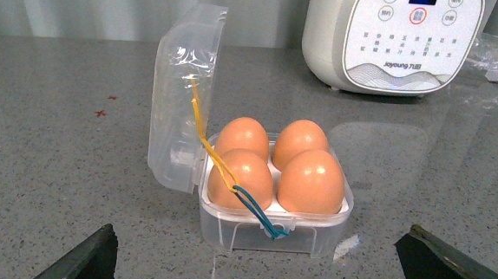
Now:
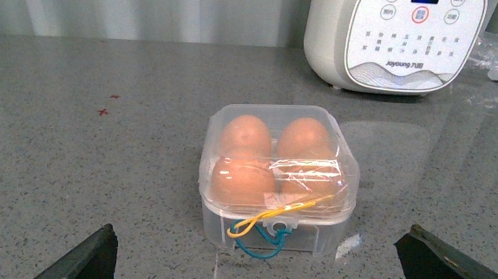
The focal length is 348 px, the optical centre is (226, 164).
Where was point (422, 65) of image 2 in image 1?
[419, 66]
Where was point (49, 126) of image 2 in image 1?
[46, 127]
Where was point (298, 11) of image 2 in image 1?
[296, 12]
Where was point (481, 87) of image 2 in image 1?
[479, 88]
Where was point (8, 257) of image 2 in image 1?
[4, 260]
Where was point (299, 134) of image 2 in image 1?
[297, 136]
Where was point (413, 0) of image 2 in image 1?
[411, 1]
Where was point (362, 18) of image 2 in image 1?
[360, 19]
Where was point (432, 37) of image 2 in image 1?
[430, 38]
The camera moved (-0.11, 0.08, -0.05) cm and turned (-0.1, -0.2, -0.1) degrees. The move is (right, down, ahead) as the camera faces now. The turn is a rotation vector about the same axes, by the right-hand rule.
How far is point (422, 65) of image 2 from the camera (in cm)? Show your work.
In image 1: (419, 66)
Lens distortion: small
Without the rotation = (419, 66) rotated by (0.1, 0.2, 0.1) degrees = (421, 65)
Disparity in x = 421 - 422 = -1 px, too small to triangulate
Estimated depth ≈ 42.7 cm
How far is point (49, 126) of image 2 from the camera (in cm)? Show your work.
In image 1: (46, 127)
Lens distortion: small
Without the rotation = (46, 127) rotated by (0.1, 0.2, 0.1) degrees = (48, 126)
Disparity in x = 48 - 49 = -1 px, too small to triangulate
Estimated depth ≈ 36.6 cm
